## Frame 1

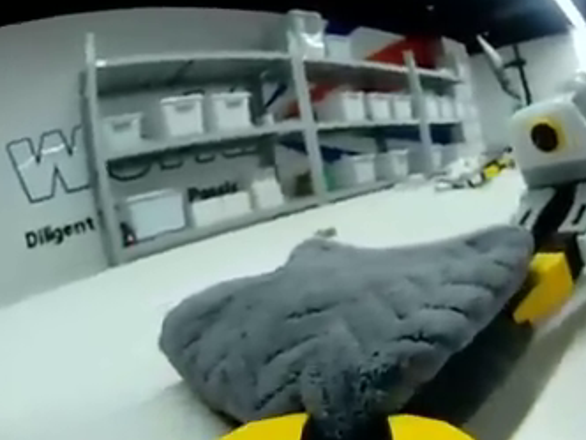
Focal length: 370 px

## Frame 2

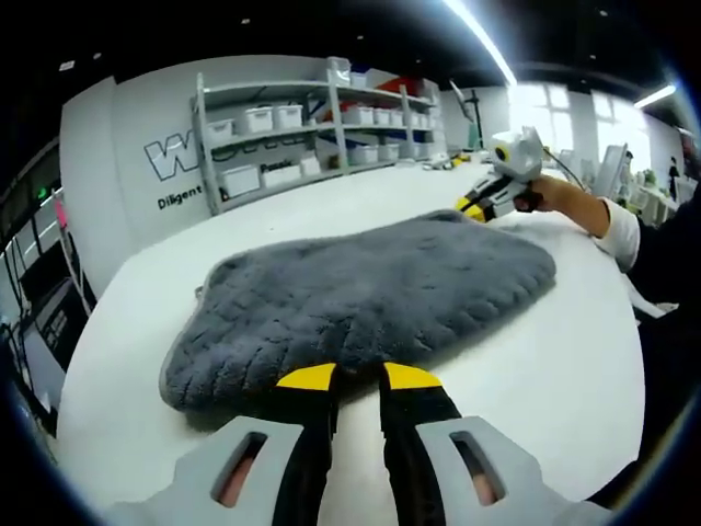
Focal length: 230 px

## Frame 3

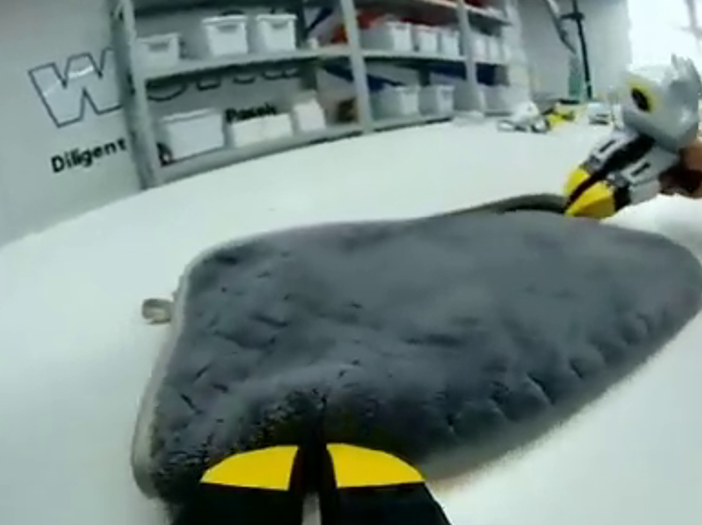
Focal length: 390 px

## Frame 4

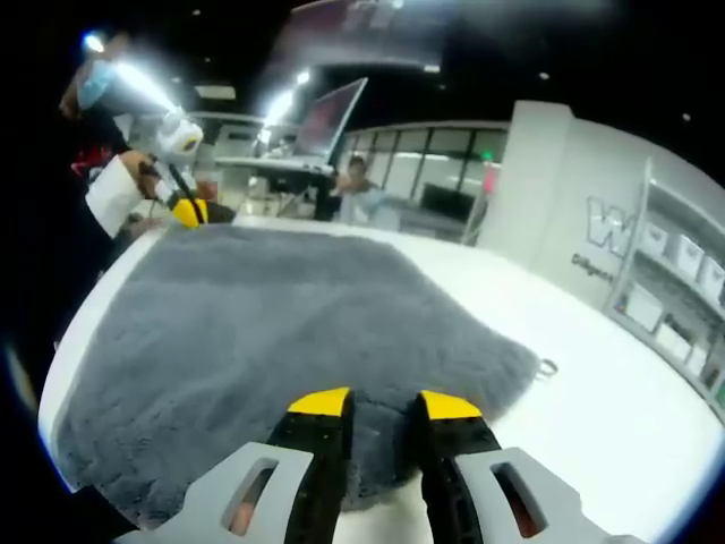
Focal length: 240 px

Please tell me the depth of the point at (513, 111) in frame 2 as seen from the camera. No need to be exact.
approx. 3.5 metres
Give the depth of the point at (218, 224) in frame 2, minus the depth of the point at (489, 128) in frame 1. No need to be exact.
-4.5 metres
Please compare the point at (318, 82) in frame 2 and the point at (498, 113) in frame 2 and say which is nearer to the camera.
the point at (318, 82) in frame 2
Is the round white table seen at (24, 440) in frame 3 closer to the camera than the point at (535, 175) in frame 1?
yes
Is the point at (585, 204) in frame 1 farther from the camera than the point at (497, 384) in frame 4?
yes
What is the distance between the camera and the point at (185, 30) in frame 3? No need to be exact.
approx. 2.1 metres
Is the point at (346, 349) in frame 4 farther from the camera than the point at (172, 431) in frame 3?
yes
